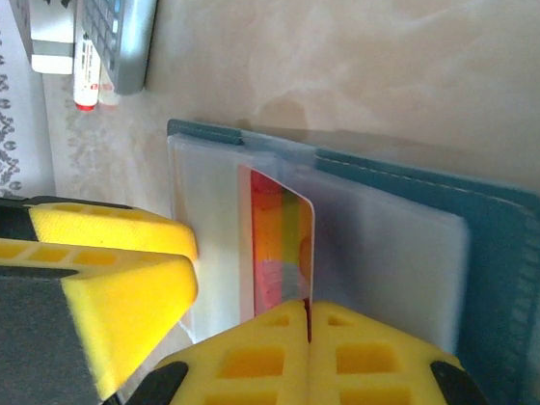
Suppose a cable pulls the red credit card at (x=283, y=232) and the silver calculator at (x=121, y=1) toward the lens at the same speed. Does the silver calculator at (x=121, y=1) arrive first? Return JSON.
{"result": "no"}
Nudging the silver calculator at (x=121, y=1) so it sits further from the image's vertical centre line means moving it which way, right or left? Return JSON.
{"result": "left"}
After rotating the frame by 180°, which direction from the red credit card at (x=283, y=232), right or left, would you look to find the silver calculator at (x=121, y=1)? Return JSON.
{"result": "right"}
